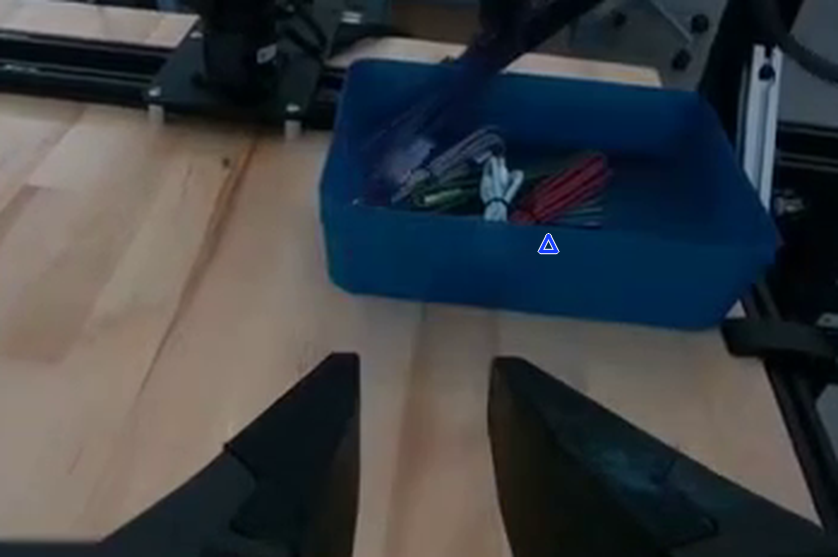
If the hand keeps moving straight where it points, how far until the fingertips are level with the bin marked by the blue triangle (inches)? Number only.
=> 12.1
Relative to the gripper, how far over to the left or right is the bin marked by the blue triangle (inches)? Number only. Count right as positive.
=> 3.6
